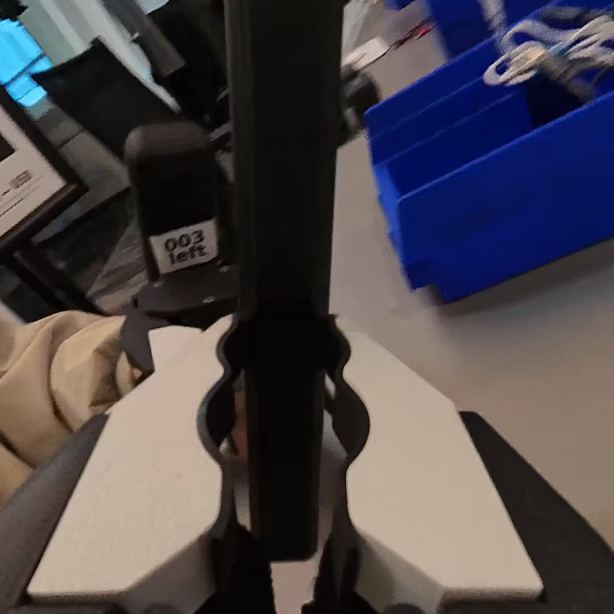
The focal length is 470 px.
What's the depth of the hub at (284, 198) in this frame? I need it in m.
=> That's 0.112 m.
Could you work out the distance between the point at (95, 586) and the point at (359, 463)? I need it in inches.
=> Estimated: 1.8 in.
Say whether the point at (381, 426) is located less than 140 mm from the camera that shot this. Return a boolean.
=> True
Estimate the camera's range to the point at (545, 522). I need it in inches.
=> Estimated at 2.7 in.
